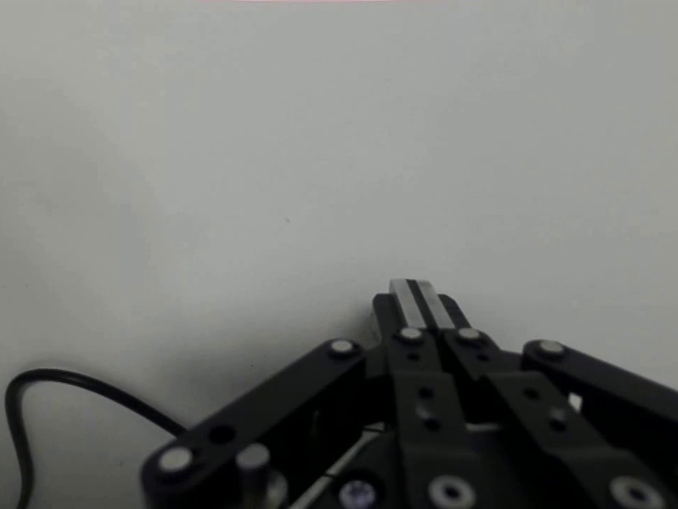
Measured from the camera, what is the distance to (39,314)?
24.9cm

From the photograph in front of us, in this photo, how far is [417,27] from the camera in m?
0.162

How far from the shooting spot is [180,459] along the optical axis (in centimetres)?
8.4

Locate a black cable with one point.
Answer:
(84,382)

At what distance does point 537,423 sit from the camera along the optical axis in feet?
0.296

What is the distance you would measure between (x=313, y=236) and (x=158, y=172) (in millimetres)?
71

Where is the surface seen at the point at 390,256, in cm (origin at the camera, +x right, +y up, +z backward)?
(2.3, -0.1, -21.6)

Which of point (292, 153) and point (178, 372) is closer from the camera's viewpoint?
point (292, 153)

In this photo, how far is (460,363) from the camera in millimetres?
118

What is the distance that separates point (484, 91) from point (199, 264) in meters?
0.142

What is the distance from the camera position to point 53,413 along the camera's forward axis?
0.983 ft

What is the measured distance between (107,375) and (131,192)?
0.129 metres

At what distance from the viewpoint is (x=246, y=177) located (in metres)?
0.198

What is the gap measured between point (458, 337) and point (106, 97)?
0.507 ft

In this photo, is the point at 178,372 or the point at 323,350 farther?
the point at 178,372

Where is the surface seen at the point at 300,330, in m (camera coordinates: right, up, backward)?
(-0.020, -0.039, -0.245)

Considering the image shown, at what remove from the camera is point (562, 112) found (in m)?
0.176

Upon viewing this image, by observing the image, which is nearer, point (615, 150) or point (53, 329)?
point (615, 150)
